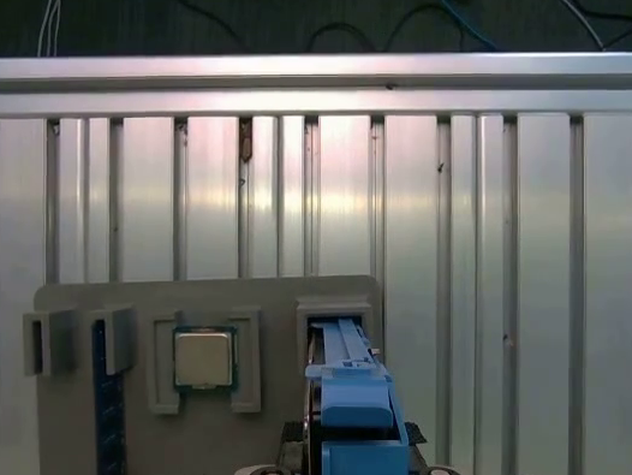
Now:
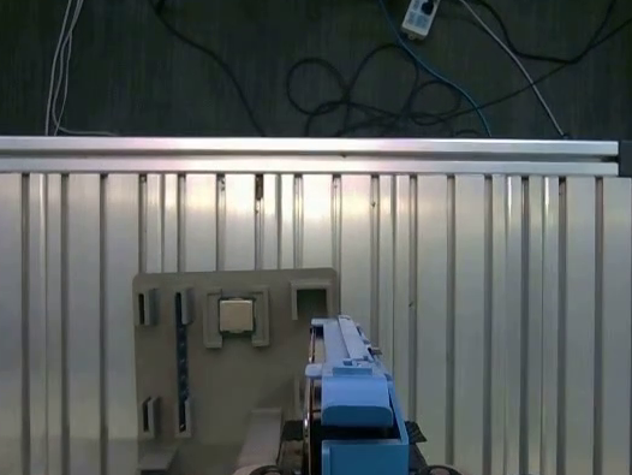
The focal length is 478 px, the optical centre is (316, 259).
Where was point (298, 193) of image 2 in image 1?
[312, 149]
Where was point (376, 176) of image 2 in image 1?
[446, 118]
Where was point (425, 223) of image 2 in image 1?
[532, 199]
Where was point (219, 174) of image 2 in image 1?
[178, 118]
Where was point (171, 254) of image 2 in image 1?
[99, 258]
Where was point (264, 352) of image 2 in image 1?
[253, 423]
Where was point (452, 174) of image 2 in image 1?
[579, 115]
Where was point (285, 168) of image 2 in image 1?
[289, 106]
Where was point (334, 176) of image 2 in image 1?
[373, 119]
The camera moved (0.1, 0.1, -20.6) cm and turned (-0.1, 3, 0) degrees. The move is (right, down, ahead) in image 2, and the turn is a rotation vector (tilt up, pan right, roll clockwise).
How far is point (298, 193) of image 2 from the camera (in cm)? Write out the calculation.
Match in image 1: (312, 149)
Lens distortion: small
Without the rotation = (312, 149) rotated by (0.1, -3, 0) degrees = (287, 148)
Shift in y = 148 − 193 = -45 px
Pixels from centre = 148 − 259 = -111 px
Depth = (focal length × move down − pixels from centre × move ahead) ÷ shift = (478 × 0.1 − (-111) × (-20.6)) ÷ (-45) = (47.8 − 2286.6) ÷ (-45) = -2238.8 ÷ (-45) = 49.8 cm
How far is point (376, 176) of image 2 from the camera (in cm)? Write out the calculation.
Match in image 1: (446, 118)
Lens distortion: small
Without the rotation = (446, 118) rotated by (0.1, -3, 0) degrees = (420, 119)
Shift in y = 119 − 176 = -57 px
Pixels from centre = 119 − 259 = -140 px
Depth = (focal length × move down − pixels from centre × move ahead) ÷ shift = (478 × 0.1 − (-140) × (-20.6)) ÷ (-57) = (47.8 − 2884) ÷ (-57) = -2836.2 ÷ (-57) = 49.8 cm
